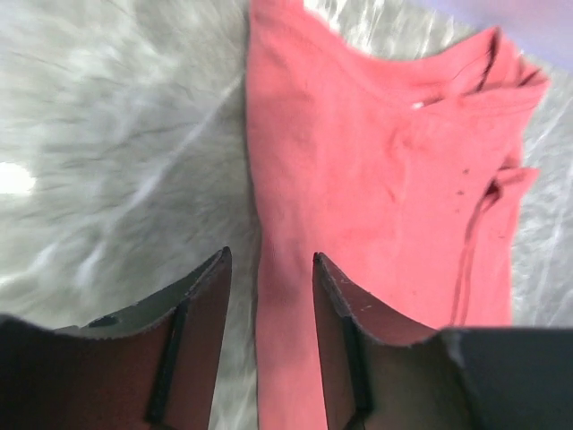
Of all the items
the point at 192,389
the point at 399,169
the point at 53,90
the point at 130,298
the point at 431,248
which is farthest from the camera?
the point at 431,248

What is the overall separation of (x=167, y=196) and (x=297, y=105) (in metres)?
0.075

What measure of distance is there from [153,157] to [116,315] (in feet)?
0.281

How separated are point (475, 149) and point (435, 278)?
0.334ft

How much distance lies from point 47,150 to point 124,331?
0.099 meters

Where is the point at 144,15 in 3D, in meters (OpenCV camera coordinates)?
(-0.056, -0.081, 0.139)

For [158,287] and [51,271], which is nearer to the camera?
[51,271]

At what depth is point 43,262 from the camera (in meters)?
0.132

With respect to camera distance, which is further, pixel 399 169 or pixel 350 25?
pixel 399 169

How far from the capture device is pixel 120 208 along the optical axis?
14.4 centimetres

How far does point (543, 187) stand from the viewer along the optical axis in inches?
12.87

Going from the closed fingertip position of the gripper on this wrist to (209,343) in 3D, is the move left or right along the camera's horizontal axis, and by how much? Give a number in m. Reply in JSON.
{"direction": "left", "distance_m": 0.018}

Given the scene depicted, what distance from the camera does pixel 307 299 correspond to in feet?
0.616

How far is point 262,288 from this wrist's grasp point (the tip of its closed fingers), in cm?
3.7

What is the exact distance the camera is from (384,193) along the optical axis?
21.8cm

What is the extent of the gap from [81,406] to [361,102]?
0.622 feet

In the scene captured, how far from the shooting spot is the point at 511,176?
283 millimetres

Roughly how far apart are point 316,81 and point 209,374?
14.0 cm

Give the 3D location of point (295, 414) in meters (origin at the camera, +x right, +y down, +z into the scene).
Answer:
(0.006, 0.110, 0.195)

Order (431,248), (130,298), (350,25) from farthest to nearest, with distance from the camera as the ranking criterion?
(431,248), (350,25), (130,298)

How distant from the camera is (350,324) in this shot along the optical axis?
0.249ft

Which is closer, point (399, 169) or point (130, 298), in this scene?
point (130, 298)

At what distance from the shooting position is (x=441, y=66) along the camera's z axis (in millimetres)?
232

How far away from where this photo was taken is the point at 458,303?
0.904ft

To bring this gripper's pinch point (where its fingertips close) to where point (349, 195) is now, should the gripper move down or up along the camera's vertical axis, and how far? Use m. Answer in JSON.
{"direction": "up", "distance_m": 0.030}

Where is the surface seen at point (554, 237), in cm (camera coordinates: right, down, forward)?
(27.4, 2.1, 35.3)

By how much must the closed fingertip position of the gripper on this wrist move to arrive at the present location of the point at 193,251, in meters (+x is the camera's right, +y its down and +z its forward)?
(-0.036, -0.002, 0.013)
